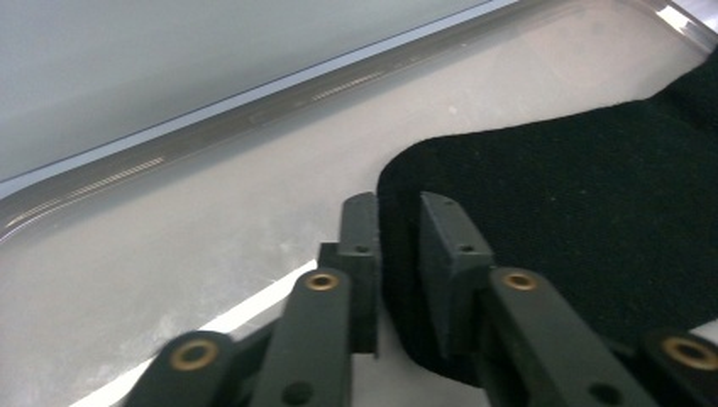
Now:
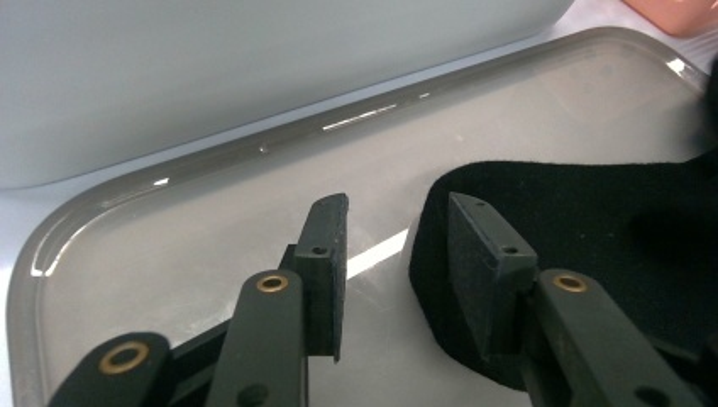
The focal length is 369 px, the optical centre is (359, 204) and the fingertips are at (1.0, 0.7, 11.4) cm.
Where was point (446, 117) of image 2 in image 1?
[432, 83]
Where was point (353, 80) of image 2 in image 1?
[342, 43]
